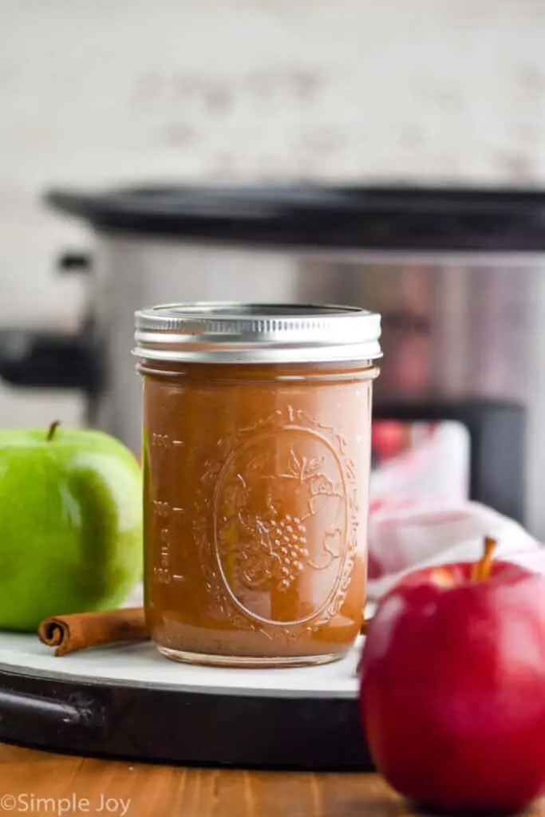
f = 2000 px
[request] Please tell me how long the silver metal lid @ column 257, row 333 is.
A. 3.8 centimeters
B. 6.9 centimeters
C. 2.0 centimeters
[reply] B
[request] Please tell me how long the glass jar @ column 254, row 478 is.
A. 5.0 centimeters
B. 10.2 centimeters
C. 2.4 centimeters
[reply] B
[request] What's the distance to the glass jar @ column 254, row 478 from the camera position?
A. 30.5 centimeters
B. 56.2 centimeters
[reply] B
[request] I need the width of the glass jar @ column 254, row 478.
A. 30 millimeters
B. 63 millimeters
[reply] B
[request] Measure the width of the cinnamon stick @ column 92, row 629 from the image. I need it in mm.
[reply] 10 millimeters
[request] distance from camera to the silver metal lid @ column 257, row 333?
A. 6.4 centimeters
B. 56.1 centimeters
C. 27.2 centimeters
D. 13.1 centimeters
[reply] B
